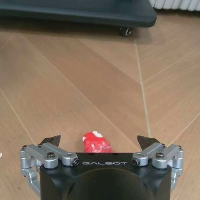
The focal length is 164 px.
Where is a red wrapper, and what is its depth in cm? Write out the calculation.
Location: (95, 143)
Edge pixels: (82, 142), (108, 142)
Apparent span = 108 - 82 = 26 px
Physical span: about 4.2 cm
Depth = focal length * physical span / apparent span = 164 * 4.2 / 26 = 26.5 cm
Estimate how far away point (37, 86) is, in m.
0.387
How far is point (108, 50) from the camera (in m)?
0.507
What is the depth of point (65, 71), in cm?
42.9
